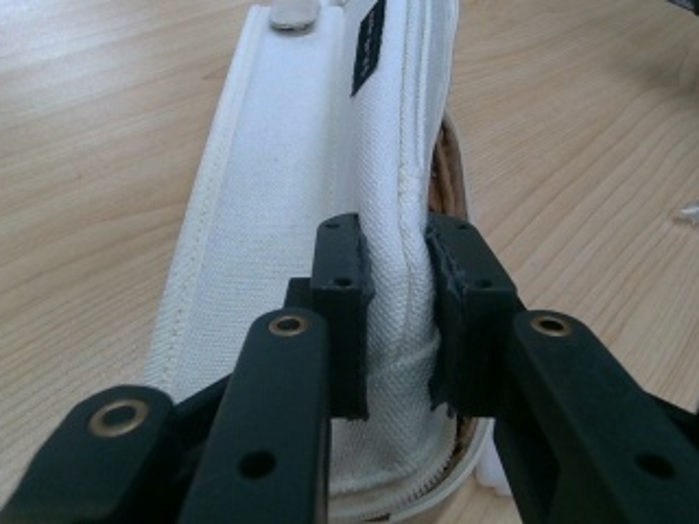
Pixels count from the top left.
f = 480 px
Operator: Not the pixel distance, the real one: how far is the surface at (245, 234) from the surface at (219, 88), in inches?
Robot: 3.9 inches
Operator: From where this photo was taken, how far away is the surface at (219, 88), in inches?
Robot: 9.7 inches
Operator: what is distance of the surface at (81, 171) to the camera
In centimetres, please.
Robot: 20.4 centimetres
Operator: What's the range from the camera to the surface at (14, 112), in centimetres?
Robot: 21.4 centimetres
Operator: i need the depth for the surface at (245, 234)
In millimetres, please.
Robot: 195 millimetres
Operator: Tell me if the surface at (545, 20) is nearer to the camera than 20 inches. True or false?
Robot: True
